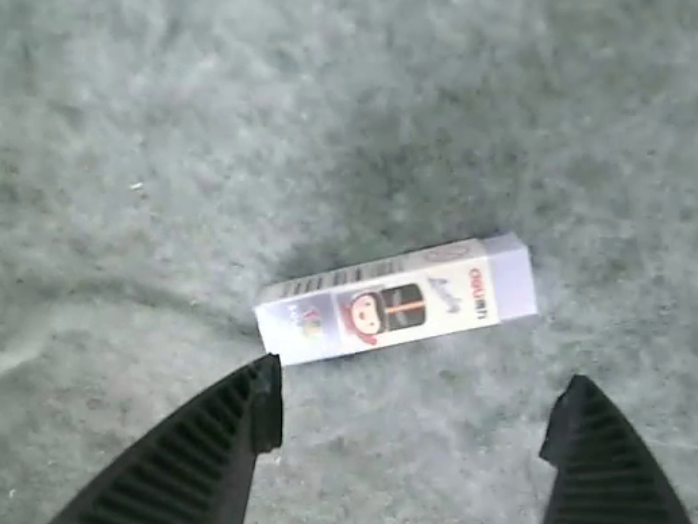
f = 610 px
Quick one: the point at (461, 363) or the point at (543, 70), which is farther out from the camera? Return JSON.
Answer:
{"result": "point at (461, 363)"}
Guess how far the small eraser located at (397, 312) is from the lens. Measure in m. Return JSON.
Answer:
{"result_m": 0.143}
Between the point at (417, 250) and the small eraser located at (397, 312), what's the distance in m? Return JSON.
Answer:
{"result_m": 0.017}
